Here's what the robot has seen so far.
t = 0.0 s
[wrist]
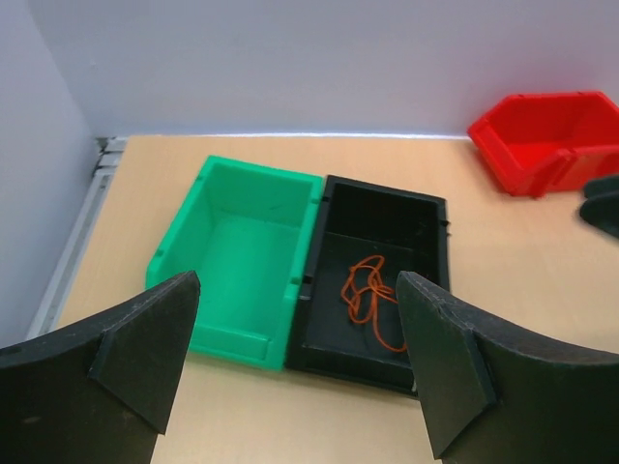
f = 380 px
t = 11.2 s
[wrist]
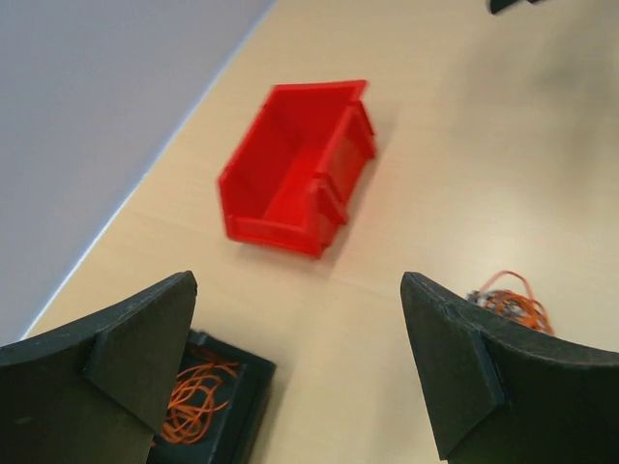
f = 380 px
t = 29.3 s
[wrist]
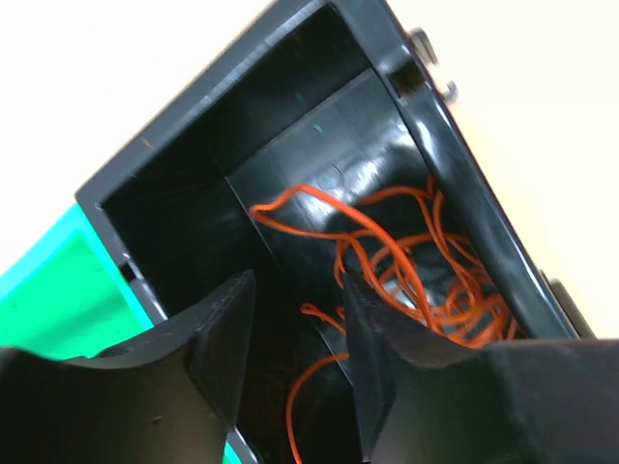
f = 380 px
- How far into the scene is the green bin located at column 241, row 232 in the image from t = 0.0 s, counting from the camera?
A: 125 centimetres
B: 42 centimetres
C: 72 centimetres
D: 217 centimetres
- B: 42 centimetres
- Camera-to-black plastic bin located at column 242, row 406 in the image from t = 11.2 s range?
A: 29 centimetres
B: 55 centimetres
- A: 29 centimetres
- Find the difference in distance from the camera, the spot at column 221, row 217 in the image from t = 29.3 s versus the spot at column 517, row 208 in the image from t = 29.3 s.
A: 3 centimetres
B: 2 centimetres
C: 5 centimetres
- A: 3 centimetres
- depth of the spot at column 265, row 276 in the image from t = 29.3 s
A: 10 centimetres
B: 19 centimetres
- B: 19 centimetres
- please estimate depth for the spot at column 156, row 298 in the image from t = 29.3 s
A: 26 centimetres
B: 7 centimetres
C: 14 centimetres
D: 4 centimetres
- C: 14 centimetres
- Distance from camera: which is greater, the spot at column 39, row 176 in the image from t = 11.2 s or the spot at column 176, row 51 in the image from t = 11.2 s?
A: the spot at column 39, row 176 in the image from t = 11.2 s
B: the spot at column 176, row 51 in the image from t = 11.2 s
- B: the spot at column 176, row 51 in the image from t = 11.2 s
